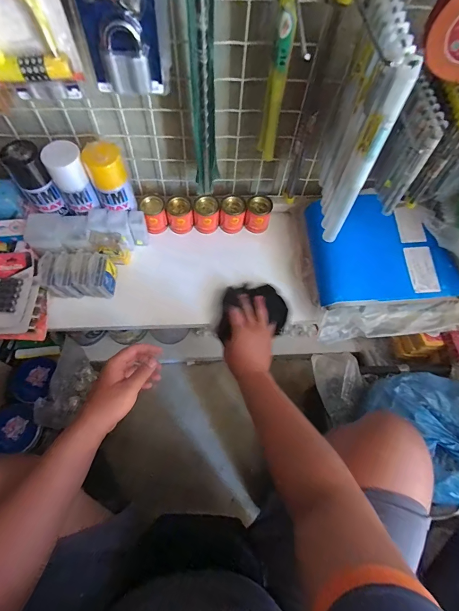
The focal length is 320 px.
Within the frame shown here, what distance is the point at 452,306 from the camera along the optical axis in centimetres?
67.1

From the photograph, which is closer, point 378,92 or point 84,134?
point 378,92

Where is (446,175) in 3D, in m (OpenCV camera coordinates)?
(0.391, -0.235, 0.585)

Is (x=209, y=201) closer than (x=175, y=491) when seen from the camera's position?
Yes

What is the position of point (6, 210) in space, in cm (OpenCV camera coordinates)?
(-44.2, -18.9, 64.0)

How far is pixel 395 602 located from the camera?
236 millimetres

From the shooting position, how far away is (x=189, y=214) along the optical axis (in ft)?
2.288

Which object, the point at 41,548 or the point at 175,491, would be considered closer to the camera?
the point at 41,548

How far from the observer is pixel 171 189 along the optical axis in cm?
75.6

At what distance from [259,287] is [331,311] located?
153 millimetres

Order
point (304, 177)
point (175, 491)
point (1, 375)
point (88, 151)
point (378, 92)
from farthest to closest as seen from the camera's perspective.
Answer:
point (175, 491) → point (1, 375) → point (304, 177) → point (88, 151) → point (378, 92)

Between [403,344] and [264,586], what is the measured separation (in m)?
0.682

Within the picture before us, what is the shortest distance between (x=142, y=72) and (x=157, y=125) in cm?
21.7

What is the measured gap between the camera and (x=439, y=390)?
691mm

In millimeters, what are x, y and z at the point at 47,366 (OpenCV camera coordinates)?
(-455, 152, 808)

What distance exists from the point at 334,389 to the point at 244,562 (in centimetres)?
41.6

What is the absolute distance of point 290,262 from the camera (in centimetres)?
72.7

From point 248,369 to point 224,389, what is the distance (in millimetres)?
438

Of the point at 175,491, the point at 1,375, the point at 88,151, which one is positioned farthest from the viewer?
the point at 175,491

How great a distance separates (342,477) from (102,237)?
1.869 ft

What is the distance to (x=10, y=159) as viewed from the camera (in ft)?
1.788

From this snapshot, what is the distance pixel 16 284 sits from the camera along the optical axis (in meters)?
0.598

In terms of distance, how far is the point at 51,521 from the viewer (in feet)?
1.314
